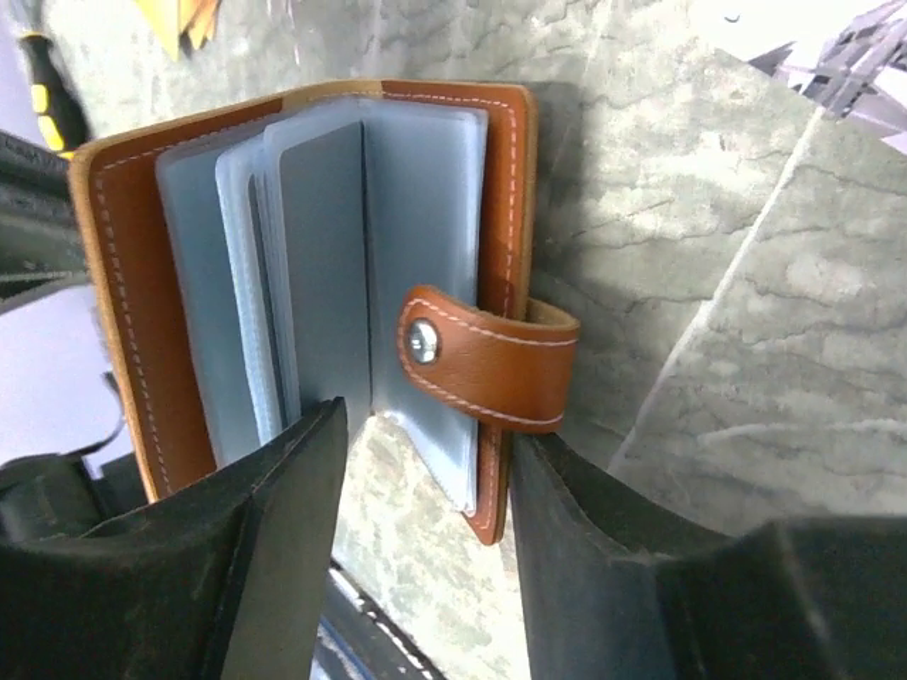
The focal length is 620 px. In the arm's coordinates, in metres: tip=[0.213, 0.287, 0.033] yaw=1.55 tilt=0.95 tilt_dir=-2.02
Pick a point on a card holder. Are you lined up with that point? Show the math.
Card holder: at (472, 346)
Going straight down, the gripper lands at: (423, 414)
Gap right in the image ≈ 0.022 m
Gap up in the image ≈ 0.031 m
Image right, in the arm's axes = (cos(yaw), sin(yaw)) = (cos(1.55), sin(1.55)) = (0.021, 1.000)
Image up, in the arm's axes = (-sin(yaw), cos(yaw)) = (-1.000, 0.021)
Move = gap right * image right + gap up * image up = 0.022 * (0.021, 1.000) + 0.031 * (-1.000, 0.021) = (-0.031, 0.023) m
New position = tip + move = (0.213, 0.287) + (-0.031, 0.023) = (0.182, 0.310) m
Distance to move = sqrt((-0.031)^2 + 0.023^2) = 0.039 m
Lined up (within 0.02 m)? 0.039 >= 0.02, so no
